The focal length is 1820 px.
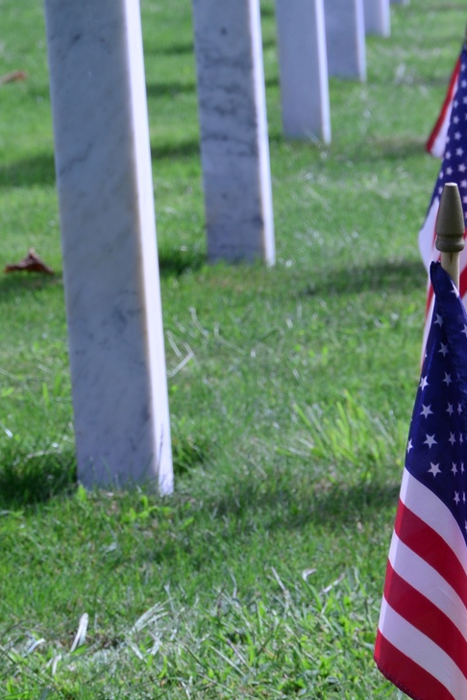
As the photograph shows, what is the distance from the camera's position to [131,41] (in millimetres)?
3870

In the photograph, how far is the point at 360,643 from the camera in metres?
3.31

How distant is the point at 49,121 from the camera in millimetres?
8524

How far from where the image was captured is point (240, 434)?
171 inches

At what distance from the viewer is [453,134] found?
3.30 meters

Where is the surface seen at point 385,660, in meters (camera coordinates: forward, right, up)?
(2.21, 0.18, -0.37)

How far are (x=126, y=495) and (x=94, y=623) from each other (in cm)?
59

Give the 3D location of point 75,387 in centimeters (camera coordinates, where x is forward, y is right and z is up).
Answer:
(403, -35, -8)

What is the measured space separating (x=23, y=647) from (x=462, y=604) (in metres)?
1.35

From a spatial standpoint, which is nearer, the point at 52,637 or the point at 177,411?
the point at 52,637

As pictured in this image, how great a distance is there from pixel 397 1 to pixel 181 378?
29.6 feet

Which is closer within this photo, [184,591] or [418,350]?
[184,591]

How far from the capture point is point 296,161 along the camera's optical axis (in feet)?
24.2

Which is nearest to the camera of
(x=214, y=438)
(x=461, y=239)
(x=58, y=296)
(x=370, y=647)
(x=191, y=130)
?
(x=461, y=239)

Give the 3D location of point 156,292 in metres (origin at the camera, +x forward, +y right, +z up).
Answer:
(4.05, -0.17, 0.13)

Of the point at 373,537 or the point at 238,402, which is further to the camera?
the point at 238,402

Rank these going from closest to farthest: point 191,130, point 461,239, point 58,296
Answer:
point 461,239 < point 58,296 < point 191,130

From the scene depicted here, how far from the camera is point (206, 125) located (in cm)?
560

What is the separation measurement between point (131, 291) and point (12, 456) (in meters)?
0.54

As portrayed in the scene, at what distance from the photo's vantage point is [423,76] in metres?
9.57

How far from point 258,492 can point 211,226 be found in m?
1.96

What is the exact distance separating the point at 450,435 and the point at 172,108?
6.75 meters

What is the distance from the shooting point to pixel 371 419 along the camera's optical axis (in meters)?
4.33
